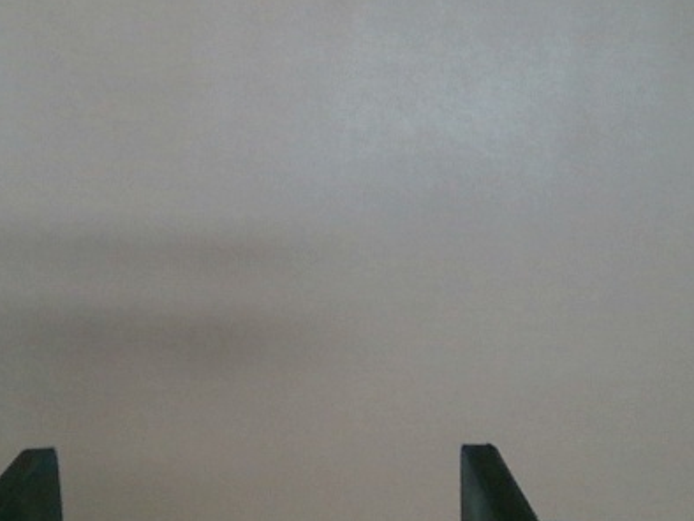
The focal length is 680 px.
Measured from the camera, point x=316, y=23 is 23.6in away.
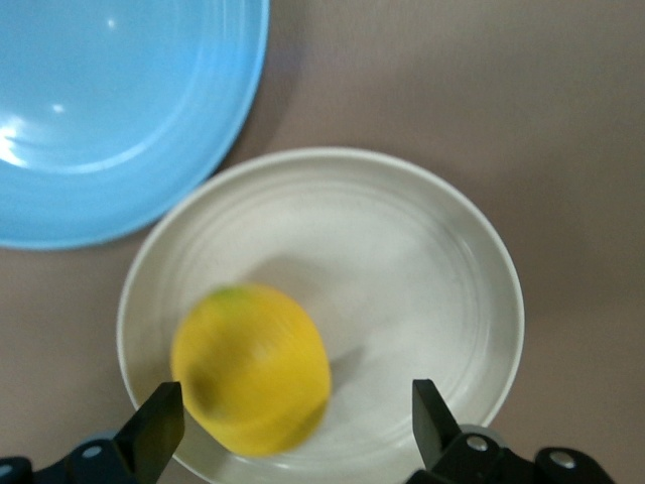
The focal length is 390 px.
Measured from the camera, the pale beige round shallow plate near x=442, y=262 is 7.7in away.
